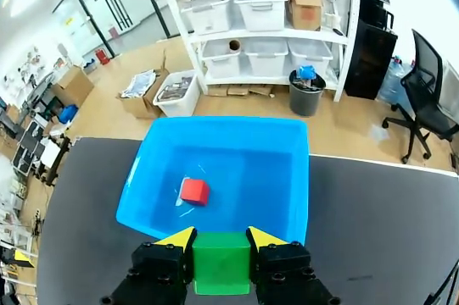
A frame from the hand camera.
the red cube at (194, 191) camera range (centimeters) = 23.2
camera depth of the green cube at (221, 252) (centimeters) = 8.6
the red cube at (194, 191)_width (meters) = 0.036
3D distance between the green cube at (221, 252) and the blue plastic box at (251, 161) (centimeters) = 19.4
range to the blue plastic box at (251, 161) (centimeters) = 27.0
